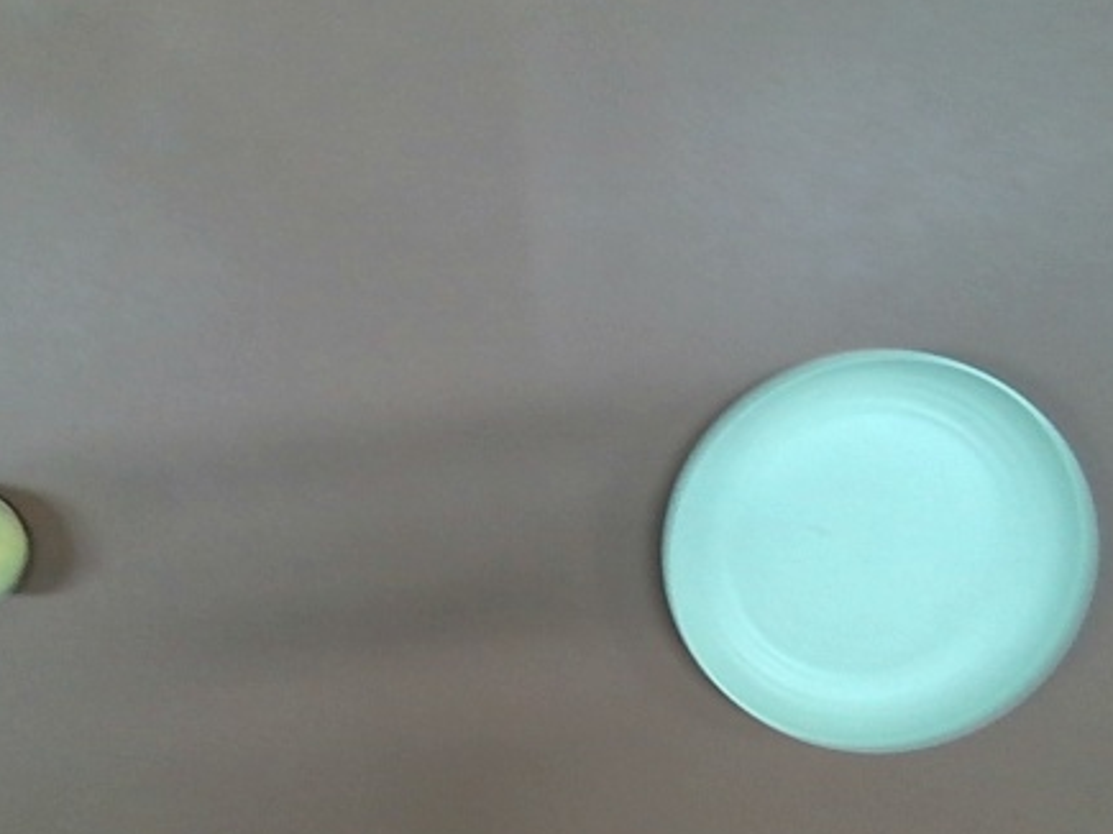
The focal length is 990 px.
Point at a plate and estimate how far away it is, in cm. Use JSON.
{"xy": [878, 541], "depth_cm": 55.7}
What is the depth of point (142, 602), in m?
0.640
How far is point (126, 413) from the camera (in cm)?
60.8
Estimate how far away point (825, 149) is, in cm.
51.2
